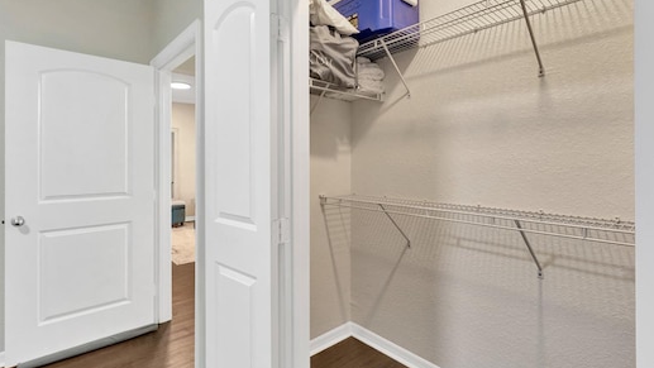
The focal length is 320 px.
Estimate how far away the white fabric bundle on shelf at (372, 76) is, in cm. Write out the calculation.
Edges: (366, 57), (366, 94)
Actual size ≈ 23.2 cm
Size in pixels = 94 − 57 = 37 px
Depth = focal length × actual size / size in pixels = 320 × 23.2 / 37 = 200.6 cm
